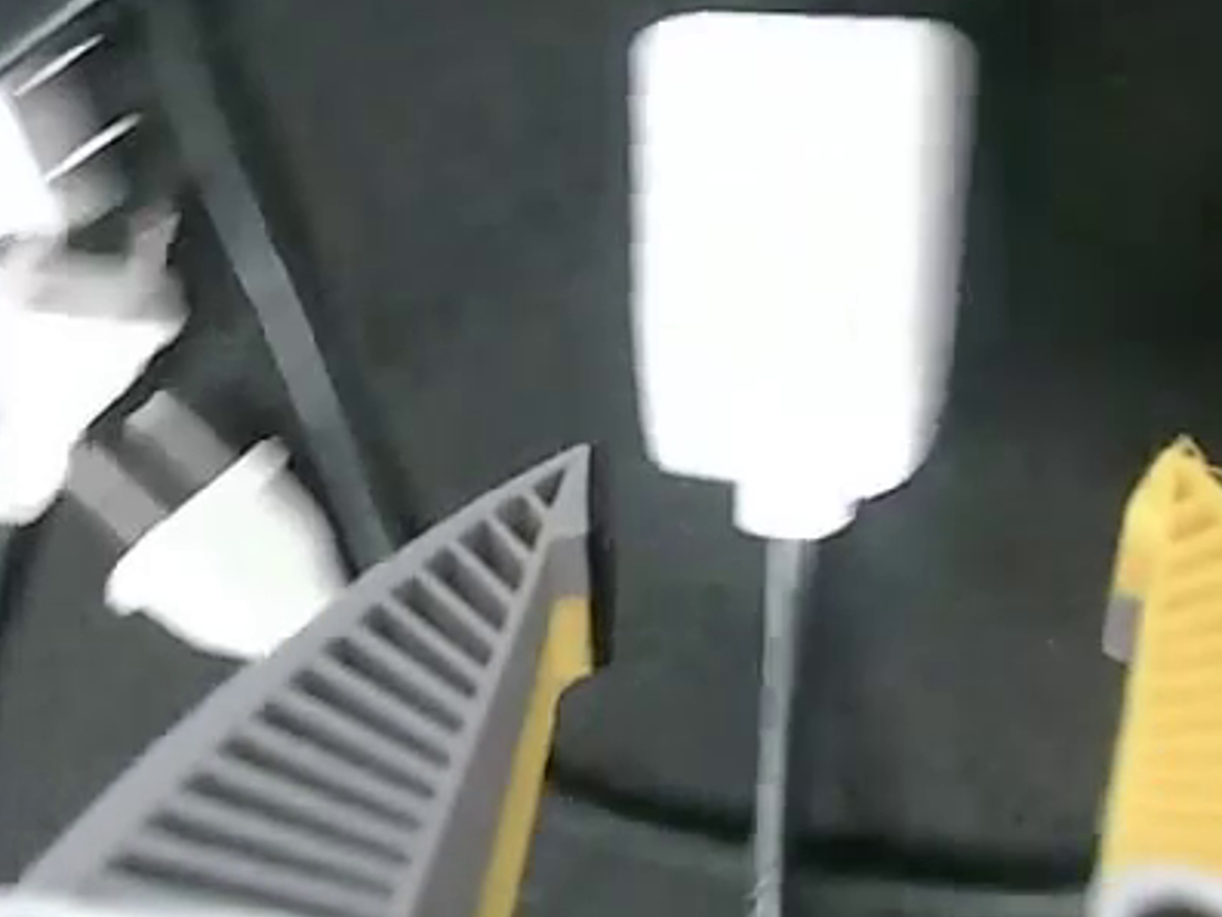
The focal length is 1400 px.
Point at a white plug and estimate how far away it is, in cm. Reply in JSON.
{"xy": [801, 140], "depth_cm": 14.4}
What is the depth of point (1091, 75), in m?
0.15
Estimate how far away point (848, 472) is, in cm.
14.8
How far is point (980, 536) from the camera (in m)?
0.16
